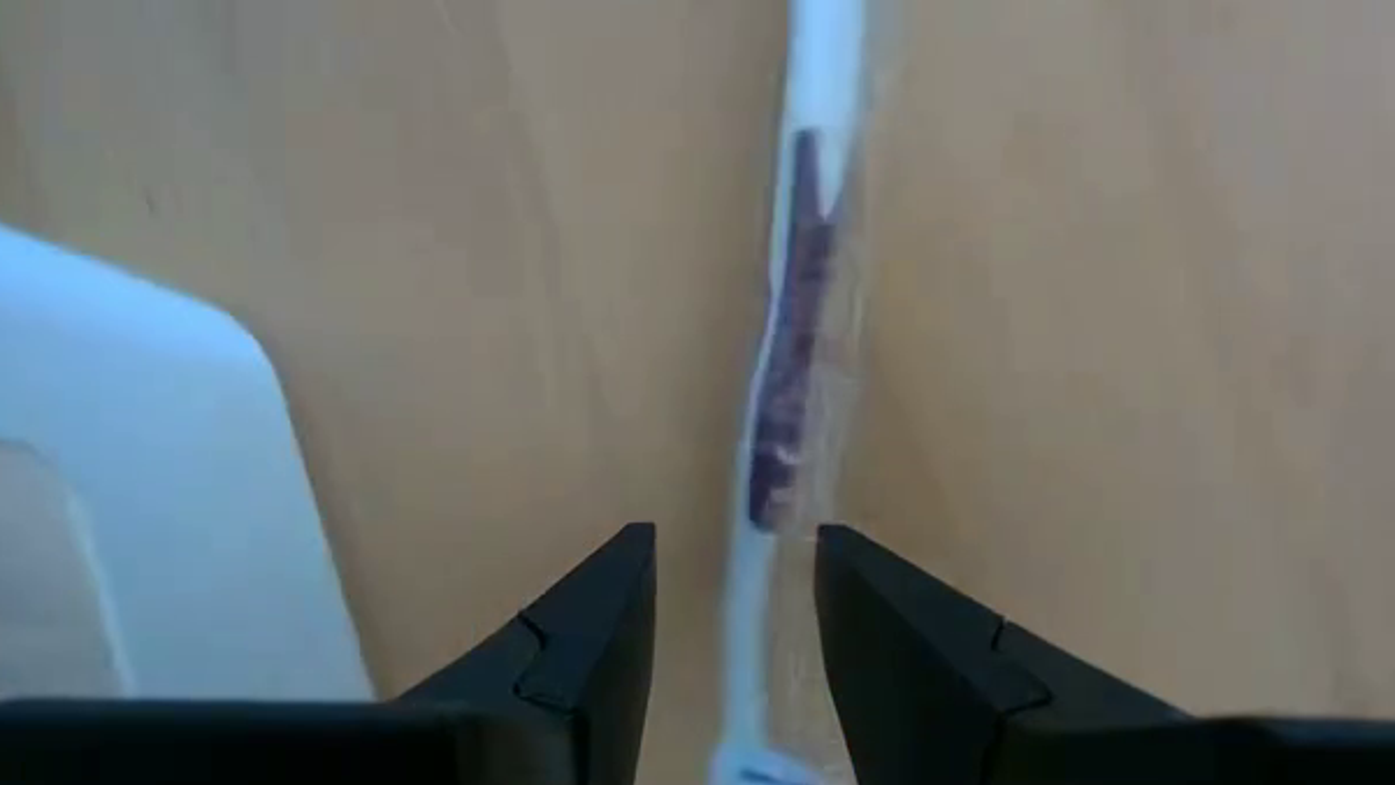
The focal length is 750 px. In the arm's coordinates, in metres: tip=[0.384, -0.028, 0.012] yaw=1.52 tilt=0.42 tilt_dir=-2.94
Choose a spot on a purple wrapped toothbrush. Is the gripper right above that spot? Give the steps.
Purple wrapped toothbrush: pixel (794, 349)
Going straight down, the gripper lands at: (735, 547)
Gap right in the picture ≈ 0.009 m
Gap up in the picture ≈ 0.032 m
Picture right, in the arm's axes = (cos(yaw), sin(yaw)) = (cos(1.52), sin(1.52)) = (0.051, 0.999)
Picture up, in the arm's axes = (-sin(yaw), cos(yaw)) = (-0.999, 0.051)
Move = gap right * picture right + gap up * picture up = 0.009 * (0.051, 0.999) + 0.032 * (-0.999, 0.051) = (-0.032, 0.011) m
New position = tip + move = (0.384, -0.028) + (-0.032, 0.011) = (0.352, -0.017) m
Length of the move = sqrt((-0.032)^2 + 0.011^2) = 0.034 m
Lined up (within 0.02 m)? 0.034 >= 0.02, so no
